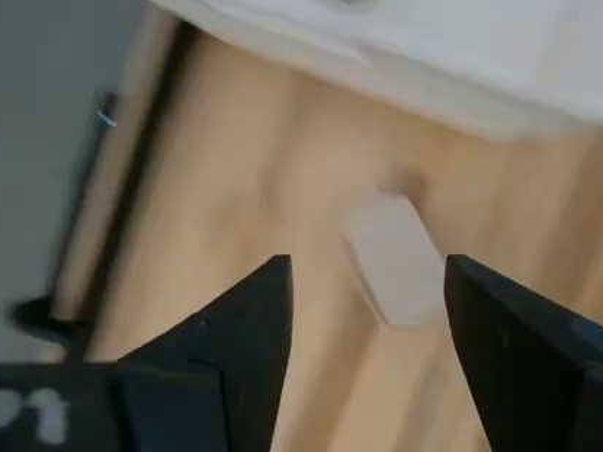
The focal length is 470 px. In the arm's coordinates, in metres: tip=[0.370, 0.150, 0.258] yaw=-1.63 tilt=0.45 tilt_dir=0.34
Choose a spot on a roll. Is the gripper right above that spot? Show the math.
Roll: at (393, 262)
Where the gripper would land: (407, 241)
Error right in the image ≈ -0.011 m
Error up in the image ≈ -0.017 m
Image right, in the arm's axes = (cos(yaw), sin(yaw)) = (cos(-1.63), sin(-1.63)) = (-0.059, -0.998)
Image up, in the arm's axes = (-sin(yaw), cos(yaw)) = (0.998, -0.059)
Move = error right × image right + error up × image up = -0.011 × (-0.059, -0.998) + (-0.017) × (0.998, -0.059) = (-0.016, 0.012) m
New position = tip + move = (0.370, 0.150) + (-0.016, 0.012) = (0.354, 0.162) m
Length of the move = √((-0.016)² + 0.012²) = 0.02000 m
Lined up (within 0.02 m)? 0.02000 ≥ 0.02, so no
